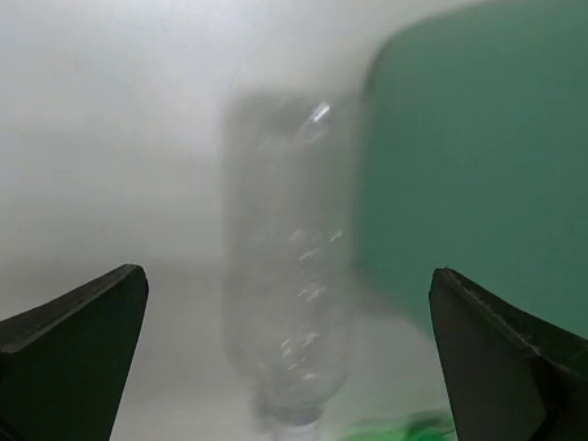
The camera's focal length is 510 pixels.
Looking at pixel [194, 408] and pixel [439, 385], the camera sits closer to pixel [194, 408].
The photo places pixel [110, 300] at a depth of 12.6 centimeters.
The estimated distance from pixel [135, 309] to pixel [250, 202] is 16.0 centimeters.
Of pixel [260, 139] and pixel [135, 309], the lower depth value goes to pixel [135, 309].
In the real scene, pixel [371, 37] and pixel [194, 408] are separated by 25.0 centimeters, point to point.
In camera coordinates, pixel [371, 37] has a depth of 30.0 centimeters.
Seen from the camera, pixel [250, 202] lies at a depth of 29.9 centimeters.
